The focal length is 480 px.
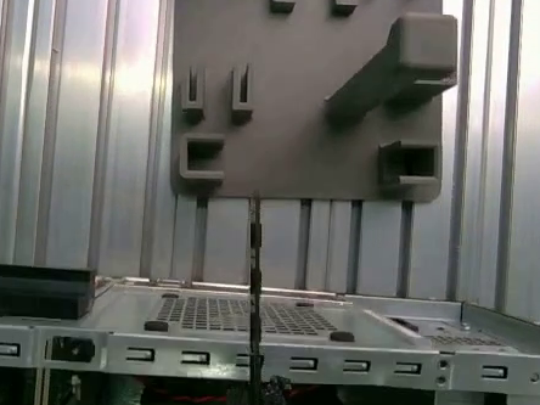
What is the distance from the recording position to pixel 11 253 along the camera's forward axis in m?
0.340

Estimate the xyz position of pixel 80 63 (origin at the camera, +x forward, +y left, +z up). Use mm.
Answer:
(354, 143, 105)

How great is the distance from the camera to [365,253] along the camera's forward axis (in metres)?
0.378

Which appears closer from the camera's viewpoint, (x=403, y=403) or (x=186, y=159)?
(x=403, y=403)

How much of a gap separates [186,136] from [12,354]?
18.0 cm

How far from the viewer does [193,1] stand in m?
0.362

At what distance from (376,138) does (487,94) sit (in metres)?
0.099

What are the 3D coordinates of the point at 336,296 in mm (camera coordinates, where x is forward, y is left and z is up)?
(361, -48, -69)

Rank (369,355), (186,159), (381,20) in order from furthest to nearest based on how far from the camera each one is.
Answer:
(381,20) → (186,159) → (369,355)

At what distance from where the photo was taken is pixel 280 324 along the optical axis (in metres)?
0.239

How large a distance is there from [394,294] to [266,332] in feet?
0.617

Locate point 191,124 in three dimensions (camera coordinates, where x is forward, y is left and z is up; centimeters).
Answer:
(35.8, 5.9, 5.8)

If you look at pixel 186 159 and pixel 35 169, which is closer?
pixel 186 159

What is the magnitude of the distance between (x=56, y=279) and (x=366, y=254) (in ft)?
0.777

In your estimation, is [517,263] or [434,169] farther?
[517,263]

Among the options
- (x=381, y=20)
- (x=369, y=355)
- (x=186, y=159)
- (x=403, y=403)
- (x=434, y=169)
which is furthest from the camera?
(x=381, y=20)

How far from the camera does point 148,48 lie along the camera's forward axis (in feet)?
1.186

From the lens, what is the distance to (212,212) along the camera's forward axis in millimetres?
362

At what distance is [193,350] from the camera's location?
0.190 meters

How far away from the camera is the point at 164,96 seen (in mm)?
361

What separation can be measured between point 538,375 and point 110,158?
293 mm

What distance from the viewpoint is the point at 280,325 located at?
0.236 m

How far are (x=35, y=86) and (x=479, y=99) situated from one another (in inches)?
13.50
